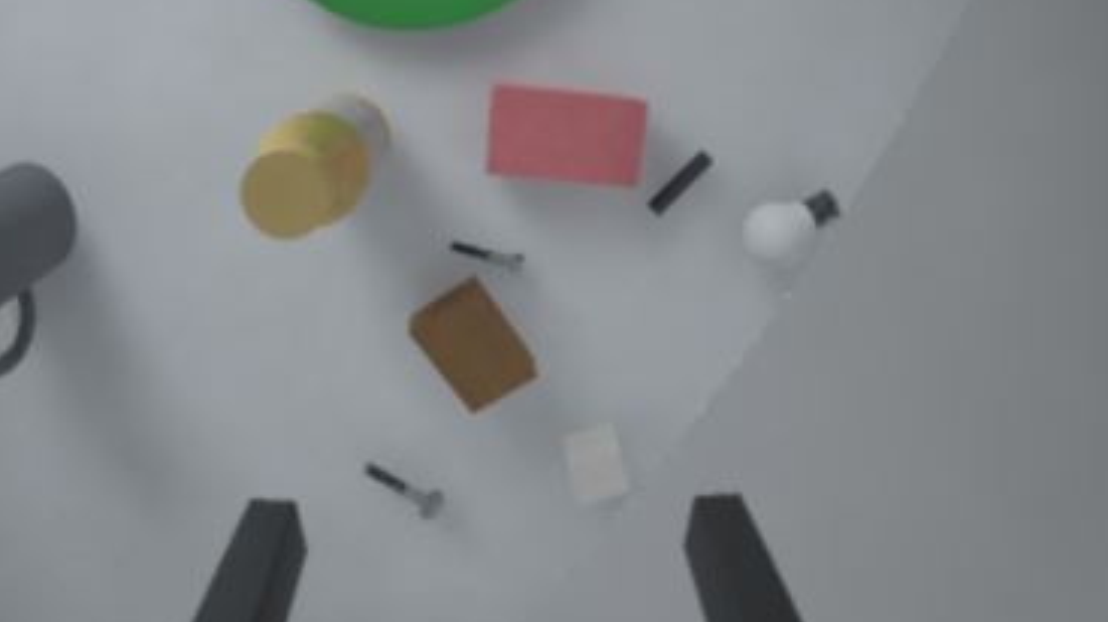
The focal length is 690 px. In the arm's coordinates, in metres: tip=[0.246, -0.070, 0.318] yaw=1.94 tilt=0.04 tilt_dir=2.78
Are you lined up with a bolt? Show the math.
Bolt: at (490, 255)
Spot straight below the gripper: (476, 182)
Offset right in the image ≈ 0.007 m
Offset up in the image ≈ -0.036 m
Image right, in the arm's axes = (cos(yaw), sin(yaw)) = (cos(1.94), sin(1.94)) = (-0.361, 0.933)
Image up, in the arm's axes = (-sin(yaw), cos(yaw)) = (-0.933, -0.361)
Move = offset right × image right + offset up × image up = 0.007 × (-0.361, 0.933) + (-0.036) × (-0.933, -0.361) = (0.031, 0.020) m
Goal = tip + move = (0.246, -0.070) + (0.031, 0.020) = (0.277, -0.050) m
Distance to move = √(0.031² + 0.020²) = 0.037 m
Lined up (within 0.02 m)? 0.037 ≥ 0.02, so no
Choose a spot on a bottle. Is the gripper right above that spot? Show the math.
Bottle: at (303, 176)
Spot straight below the gripper: (476, 182)
Offset right in the image ≈ -0.056 m
Offset up in the image ≈ 0.031 m
Image right, in the arm's axes = (cos(yaw), sin(yaw)) = (cos(1.94), sin(1.94)) = (-0.361, 0.933)
Image up, in the arm's axes = (-sin(yaw), cos(yaw)) = (-0.933, -0.361)
Move = offset right × image right + offset up × image up = -0.056 × (-0.361, 0.933) + 0.031 × (-0.933, -0.361) = (-0.009, -0.063) m
Goal = tip + move = (0.246, -0.070) + (-0.009, -0.063) = (0.237, -0.133) m
Distance to move = √((-0.009)² + (-0.063)²) = 0.064 m
Lined up (within 0.02 m)? 0.064 ≥ 0.02, so no
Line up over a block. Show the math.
Block: at (566, 134)
Spot straight below the gripper: (476, 182)
Offset right in the image ≈ 0.041 m
Offset up in the image ≈ 0.027 m
Image right, in the arm's axes = (cos(yaw), sin(yaw)) = (cos(1.94), sin(1.94)) = (-0.361, 0.933)
Image up, in the arm's axes = (-sin(yaw), cos(yaw)) = (-0.933, -0.361)
Move = offset right × image right + offset up × image up = 0.041 × (-0.361, 0.933) + 0.027 × (-0.933, -0.361) = (-0.040, 0.029) m
Goal = tip + move = (0.246, -0.070) + (-0.040, 0.029) = (0.206, -0.041) m
Distance to move = √((-0.040)² + 0.029²) = 0.049 m
Lined up already (within 0.02 m)? 0.049 ≥ 0.02, so no
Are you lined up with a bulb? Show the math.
Bulb: at (786, 227)
Spot straight below the gripper: (476, 182)
Offset right in the image ≈ 0.150 m
Offset up in the image ≈ -0.014 m
Image right, in the arm's axes = (cos(yaw), sin(yaw)) = (cos(1.94), sin(1.94)) = (-0.361, 0.933)
Image up, in the arm's axes = (-sin(yaw), cos(yaw)) = (-0.933, -0.361)
Move = offset right × image right + offset up × image up = 0.150 × (-0.361, 0.933) + (-0.014) × (-0.933, -0.361) = (-0.041, 0.145) m
Goal = tip + move = (0.246, -0.070) + (-0.041, 0.145) = (0.205, 0.075) m
Distance to move = √((-0.041)² + 0.145²) = 0.151 m
Lined up (within 0.02 m)? 0.151 ≥ 0.02, so no
